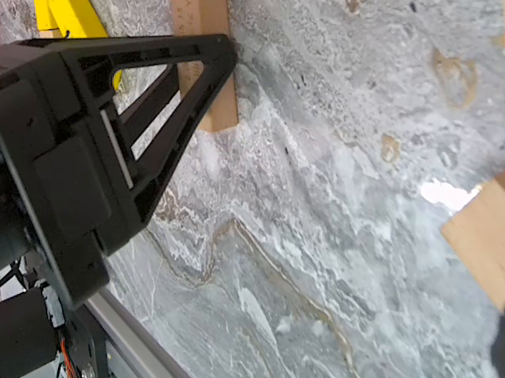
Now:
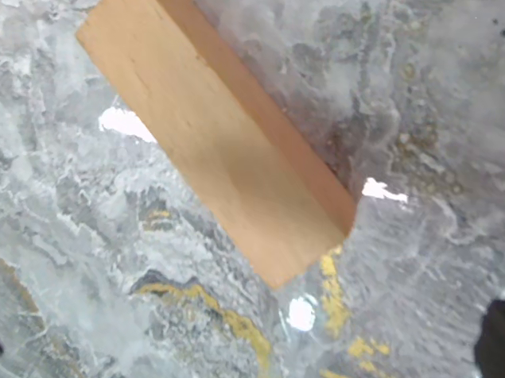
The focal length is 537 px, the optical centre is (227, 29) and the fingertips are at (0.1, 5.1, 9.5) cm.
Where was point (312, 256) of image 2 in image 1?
out of view
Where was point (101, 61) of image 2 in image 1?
[468, 259]
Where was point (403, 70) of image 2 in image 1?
out of view
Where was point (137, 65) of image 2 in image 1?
out of view
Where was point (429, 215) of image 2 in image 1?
out of view
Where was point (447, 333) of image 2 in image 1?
out of view
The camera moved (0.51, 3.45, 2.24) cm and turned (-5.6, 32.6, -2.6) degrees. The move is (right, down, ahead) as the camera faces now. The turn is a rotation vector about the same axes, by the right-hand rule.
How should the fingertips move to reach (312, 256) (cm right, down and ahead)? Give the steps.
Same point in image 1: out of view, so can't triangulate
Depth by eye ≈ 11.9 cm
Right of the camera ≈ 1.9 cm
Down from the camera ≈ 4.7 cm
From the fingertips = (right, down, depth) - fingertips = (1.9, 4.7, 11.9) - (0.1, 5.1, 9.5) = (1.8, -0.4, 2.4) cm
Is that point where the fingertips would close? no
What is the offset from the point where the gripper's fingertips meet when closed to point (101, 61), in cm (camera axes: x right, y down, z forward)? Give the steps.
Same point in image 1: (468, 259)
Lens distortion: small, but non-square pixels can throw off triangulation
Depth by eye ≈ 13.2 cm
Right of the camera = (x - centre x) × depth / focal length = (101 - 227) × 13.2 / 537 = -3.1 cm
Down from the camera = (y - centre y) × depth / focal length = (61 - 29) × 13.2 / 537 = 0.8 cm
From the fingertips = (right, down, depth) - fingertips = (-3.1, 0.8, 13.2) - (0.1, 5.1, 9.5) = (-3.2, -4.3, 3.7) cm
Is that point where the fingertips would close? no
